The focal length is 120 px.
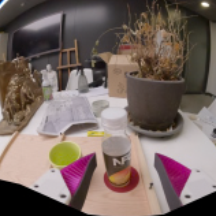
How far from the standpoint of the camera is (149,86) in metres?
0.34

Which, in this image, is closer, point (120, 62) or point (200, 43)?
point (120, 62)

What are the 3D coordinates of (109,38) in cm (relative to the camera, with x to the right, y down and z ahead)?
(-0.7, -137.8, 210.9)

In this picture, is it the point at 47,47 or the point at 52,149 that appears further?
the point at 47,47

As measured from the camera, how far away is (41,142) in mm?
395

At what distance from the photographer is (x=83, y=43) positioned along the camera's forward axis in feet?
6.92

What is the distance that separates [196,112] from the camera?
1.96 meters

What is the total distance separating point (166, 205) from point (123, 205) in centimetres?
9.7

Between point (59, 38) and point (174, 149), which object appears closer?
point (174, 149)

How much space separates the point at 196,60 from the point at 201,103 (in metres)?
1.24

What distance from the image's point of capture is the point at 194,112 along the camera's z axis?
78.04 inches

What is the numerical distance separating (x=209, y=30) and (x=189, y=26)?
3.148ft

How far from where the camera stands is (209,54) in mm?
2305

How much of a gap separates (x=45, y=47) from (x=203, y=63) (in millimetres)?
4131

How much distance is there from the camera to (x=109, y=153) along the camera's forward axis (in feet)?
0.62

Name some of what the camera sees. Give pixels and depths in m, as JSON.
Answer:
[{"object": "red round coaster", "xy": [134, 181], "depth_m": 0.250}, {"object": "dark label", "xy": [116, 168], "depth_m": 0.201}]

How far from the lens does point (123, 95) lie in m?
0.75

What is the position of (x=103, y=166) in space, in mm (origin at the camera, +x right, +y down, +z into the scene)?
(-18, 161, 306)
